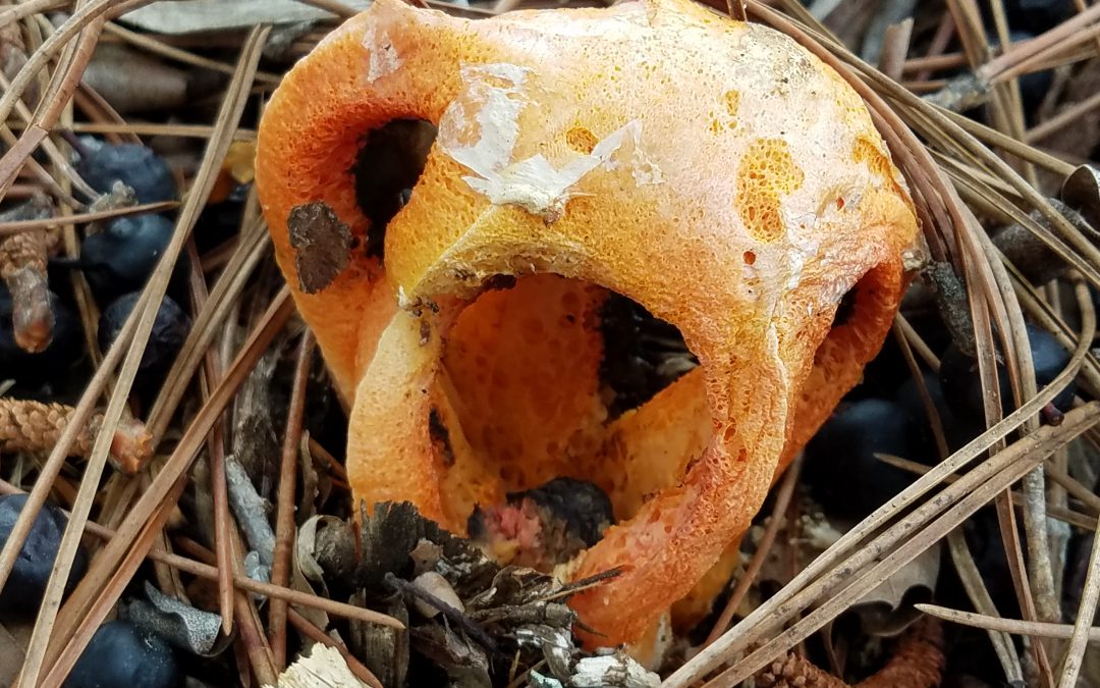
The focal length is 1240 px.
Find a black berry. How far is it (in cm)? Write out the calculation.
Location: (971, 380)
Edge pixels: (944, 390), (1068, 360)
Apparent size = √((1068 − 944)² + (390 − 360)²) = 128 px
Real size ≈ 1.3 cm
Depth = focal length × real size ÷ apparent size = 1240 × 1.3 ÷ 128 = 12.6 cm
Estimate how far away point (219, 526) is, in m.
0.122
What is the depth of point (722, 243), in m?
0.099
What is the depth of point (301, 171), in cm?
11.2
